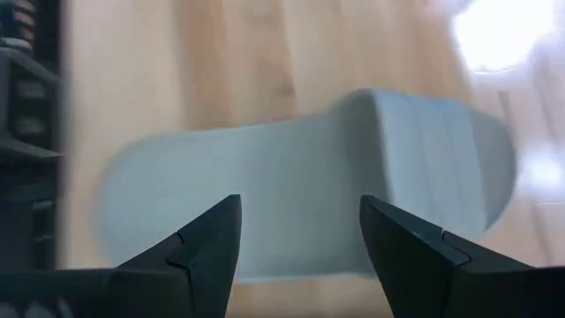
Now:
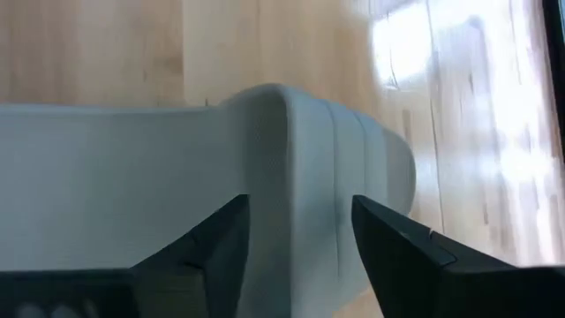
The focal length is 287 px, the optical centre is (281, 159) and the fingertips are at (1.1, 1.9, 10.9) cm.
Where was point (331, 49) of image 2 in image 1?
[412, 48]
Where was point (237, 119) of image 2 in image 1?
[338, 124]
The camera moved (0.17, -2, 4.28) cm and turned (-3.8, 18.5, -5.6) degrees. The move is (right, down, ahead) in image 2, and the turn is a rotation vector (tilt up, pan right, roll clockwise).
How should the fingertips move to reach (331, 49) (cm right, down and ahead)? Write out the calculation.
In image 1: (412, 48)
Lens distortion: small
With the camera's turn undone = (412, 48) rotated by (3.8, -18.5, 5.6) degrees = (323, 45)
Disparity in x = 323 - 331 = -8 px, too small to triangulate
Depth ≈ 20.1 cm
Right of the camera = (x - centre x) · depth / focal length = (331 - 281) · 20.1 / 287 = 3.5 cm
Down from the camera = (y - centre y) · depth / focal length = (49 - 159) · 20.1 / 287 = -7.7 cm
From the fingertips = (right, down, depth) - fingertips = (3.5, -7.7, 20.1) - (1.1, 1.9, 10.9) = (2.4, -9.6, 9.2) cm
If I closed now, would that point be between the fingertips? no
